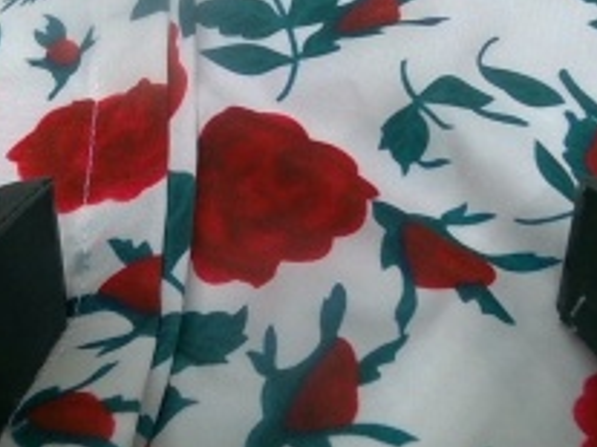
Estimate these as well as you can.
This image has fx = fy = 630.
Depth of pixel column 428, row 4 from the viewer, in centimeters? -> 13.4 cm
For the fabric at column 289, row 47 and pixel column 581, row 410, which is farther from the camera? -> the fabric at column 289, row 47
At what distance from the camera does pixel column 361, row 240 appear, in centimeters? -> 9.9 cm
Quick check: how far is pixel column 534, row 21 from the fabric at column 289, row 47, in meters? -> 0.050 m
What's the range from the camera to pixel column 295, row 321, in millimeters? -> 94 mm
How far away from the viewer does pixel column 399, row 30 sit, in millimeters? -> 125 mm
